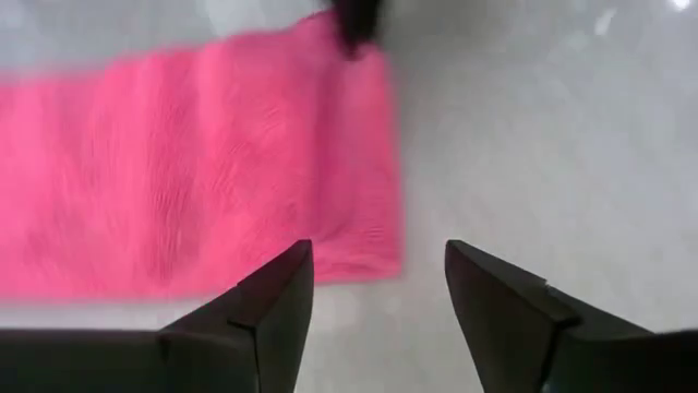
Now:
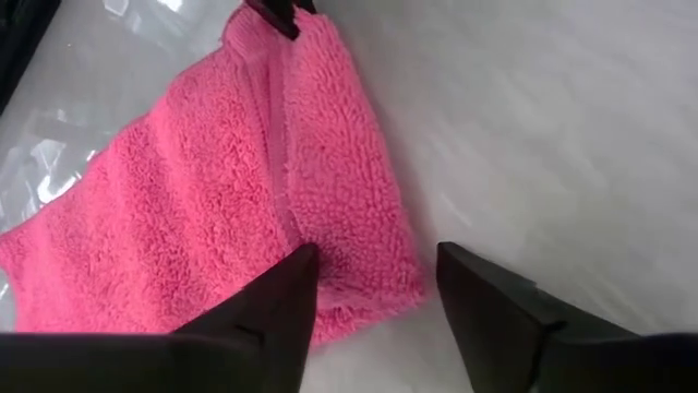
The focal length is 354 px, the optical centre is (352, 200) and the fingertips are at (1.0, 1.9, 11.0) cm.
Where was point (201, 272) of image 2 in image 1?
[202, 200]
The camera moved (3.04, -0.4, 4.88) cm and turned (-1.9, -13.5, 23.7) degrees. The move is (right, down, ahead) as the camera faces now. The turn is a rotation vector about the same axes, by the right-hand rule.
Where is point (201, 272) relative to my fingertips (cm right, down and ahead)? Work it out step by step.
Same point in image 1: (202, 200)
Lens distortion: small
With the camera's turn undone = (202, 200) rotated by (1.9, 13.5, -23.7) degrees = (300, 229)
Disparity in x = 300 - 201 = 99 px
Pixels from centre = 300 - 352 = -52 px
Depth = (focal length × move right - pixels from centre × move ahead) / disparity = (354 × 3.04 - (-52) × 4.88) / 99 = (1076.16 - (-253.76)) / 99 = 1329.92 / 99 = 13.4 cm
Right of the camera = (x - centre x) × depth / focal length = (201 - 352) × 13.4 / 354 = -5.7 cm
Down from the camera = (y - centre y) × depth / focal length = (272 - 200) × 13.4 / 354 = 2.7 cm
Offset = (right, down, depth) - fingertips = (-5.7, 2.7, 13.4) - (1.0, 1.9, 11.0) = (-6.7, 0.8, 2.4) cm
Between the fingers? no
